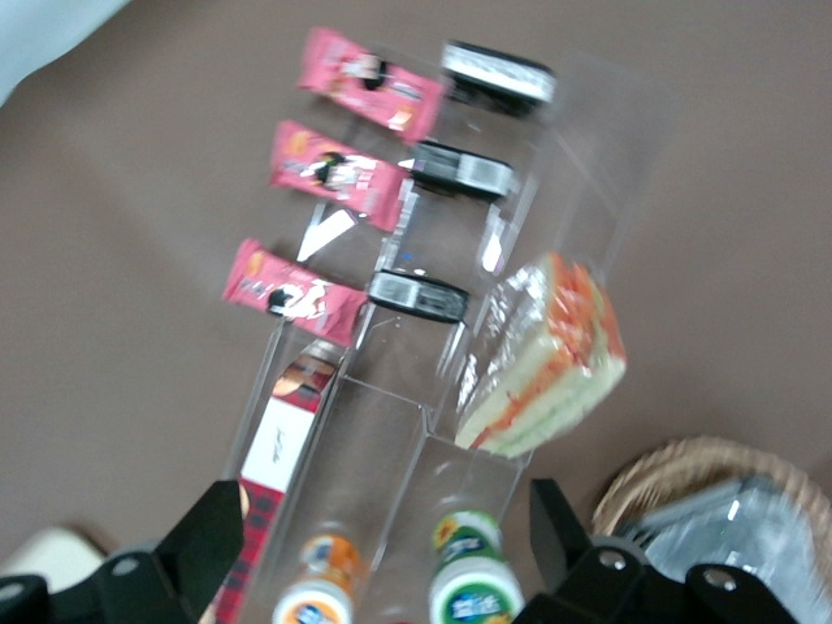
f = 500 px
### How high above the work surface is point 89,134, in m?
0.000

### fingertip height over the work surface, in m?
0.363

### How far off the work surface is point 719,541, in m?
0.071

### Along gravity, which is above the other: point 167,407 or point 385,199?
point 385,199

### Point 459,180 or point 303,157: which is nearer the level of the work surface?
point 303,157

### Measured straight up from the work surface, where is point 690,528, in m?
0.071

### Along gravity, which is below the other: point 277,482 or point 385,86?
point 385,86

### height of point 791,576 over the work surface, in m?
0.072

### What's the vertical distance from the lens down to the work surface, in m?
0.511

